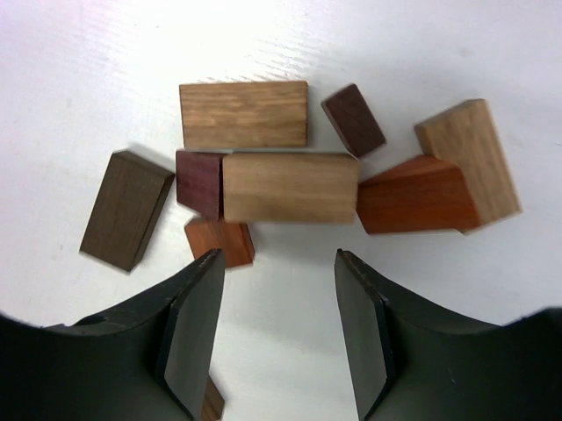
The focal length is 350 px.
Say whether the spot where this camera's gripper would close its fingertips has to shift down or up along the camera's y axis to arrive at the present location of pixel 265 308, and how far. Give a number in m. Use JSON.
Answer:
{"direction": "down", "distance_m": 0.038}

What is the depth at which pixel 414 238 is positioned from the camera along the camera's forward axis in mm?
189

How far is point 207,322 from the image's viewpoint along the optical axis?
0.391 feet

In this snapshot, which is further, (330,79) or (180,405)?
(330,79)

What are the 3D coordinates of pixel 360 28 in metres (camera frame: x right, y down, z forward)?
(0.039, -0.085, 0.162)

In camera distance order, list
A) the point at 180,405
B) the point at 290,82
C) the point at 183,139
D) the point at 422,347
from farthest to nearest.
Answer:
the point at 183,139 → the point at 290,82 → the point at 180,405 → the point at 422,347

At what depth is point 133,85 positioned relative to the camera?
17.2cm

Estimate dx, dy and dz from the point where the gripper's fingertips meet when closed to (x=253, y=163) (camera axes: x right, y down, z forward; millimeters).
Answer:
(-11, -41, 2)

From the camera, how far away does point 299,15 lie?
0.162 metres

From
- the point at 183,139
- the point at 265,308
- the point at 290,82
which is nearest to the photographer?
the point at 290,82

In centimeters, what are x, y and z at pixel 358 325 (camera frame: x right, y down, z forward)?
(2.4, 3.5, 10.3)

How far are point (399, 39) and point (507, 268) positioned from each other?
0.137 meters

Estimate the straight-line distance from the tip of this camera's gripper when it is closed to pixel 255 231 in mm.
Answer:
44

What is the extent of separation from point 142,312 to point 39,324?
18.3 centimetres

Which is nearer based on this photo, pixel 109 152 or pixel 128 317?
pixel 128 317

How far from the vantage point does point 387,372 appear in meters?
0.075

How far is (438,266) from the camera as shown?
193 mm

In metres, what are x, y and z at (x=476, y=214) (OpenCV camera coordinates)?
(0.084, 0.002, 0.145)

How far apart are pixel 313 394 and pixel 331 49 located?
0.662ft

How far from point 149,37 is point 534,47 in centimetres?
18.4

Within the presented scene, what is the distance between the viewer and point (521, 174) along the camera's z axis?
0.178 meters

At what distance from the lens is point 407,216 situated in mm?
166

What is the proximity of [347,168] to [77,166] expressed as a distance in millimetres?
142

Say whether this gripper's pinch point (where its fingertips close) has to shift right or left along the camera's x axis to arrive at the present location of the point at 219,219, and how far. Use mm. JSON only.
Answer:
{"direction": "left", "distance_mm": 27}

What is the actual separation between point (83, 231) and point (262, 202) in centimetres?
11.1

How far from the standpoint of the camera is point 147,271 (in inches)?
7.86

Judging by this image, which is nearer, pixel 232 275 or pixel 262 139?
pixel 262 139
